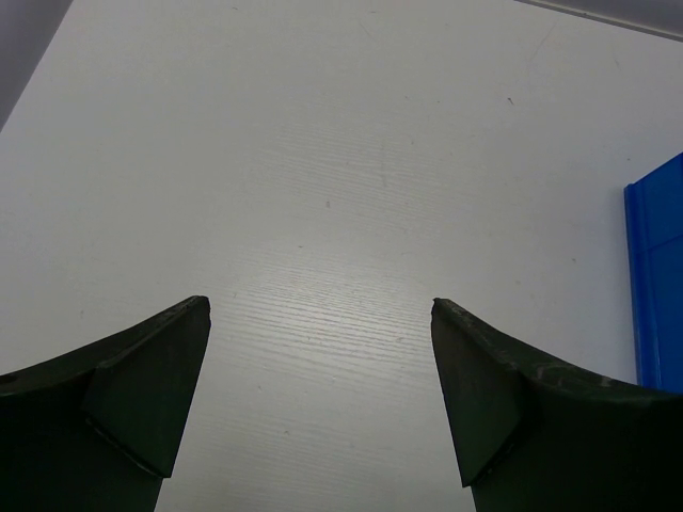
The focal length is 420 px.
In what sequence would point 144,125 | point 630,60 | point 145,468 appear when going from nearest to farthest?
point 145,468
point 144,125
point 630,60

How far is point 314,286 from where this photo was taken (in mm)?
379

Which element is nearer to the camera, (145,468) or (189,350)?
(145,468)

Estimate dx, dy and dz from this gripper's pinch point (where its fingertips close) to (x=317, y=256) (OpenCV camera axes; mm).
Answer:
(-9, -20, 240)

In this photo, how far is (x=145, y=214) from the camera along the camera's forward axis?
0.384m

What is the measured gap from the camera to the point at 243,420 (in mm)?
335

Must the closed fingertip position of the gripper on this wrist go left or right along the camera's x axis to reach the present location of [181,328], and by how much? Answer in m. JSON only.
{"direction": "left", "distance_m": 0.040}

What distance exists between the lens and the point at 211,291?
1.202ft

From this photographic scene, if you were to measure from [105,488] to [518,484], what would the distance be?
0.083 m

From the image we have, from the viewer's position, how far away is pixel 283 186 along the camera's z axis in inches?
16.14

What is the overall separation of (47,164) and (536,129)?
509 millimetres

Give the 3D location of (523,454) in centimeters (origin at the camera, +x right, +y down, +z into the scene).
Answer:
(3.5, 3.6, 7.6)

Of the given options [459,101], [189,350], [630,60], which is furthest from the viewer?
[630,60]

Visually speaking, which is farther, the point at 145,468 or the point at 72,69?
the point at 72,69

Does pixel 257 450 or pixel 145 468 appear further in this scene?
pixel 257 450

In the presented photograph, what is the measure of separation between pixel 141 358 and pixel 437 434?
0.308m

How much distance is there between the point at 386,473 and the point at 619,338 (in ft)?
0.848

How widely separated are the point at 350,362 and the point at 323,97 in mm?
280

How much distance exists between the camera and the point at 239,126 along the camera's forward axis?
42.8 centimetres

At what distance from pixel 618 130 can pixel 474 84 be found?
0.584 ft

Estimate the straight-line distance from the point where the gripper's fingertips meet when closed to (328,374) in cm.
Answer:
22.0

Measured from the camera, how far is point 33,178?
0.384 meters

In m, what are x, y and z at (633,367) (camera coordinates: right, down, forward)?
(0.283, 0.101, 0.390)

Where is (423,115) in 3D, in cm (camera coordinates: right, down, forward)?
(9.9, -15.8, 45.9)

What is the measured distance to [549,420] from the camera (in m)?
0.067

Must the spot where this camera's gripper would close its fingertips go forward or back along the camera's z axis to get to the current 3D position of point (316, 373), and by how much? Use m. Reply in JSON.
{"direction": "forward", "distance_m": 0.204}

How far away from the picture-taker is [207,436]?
328 millimetres
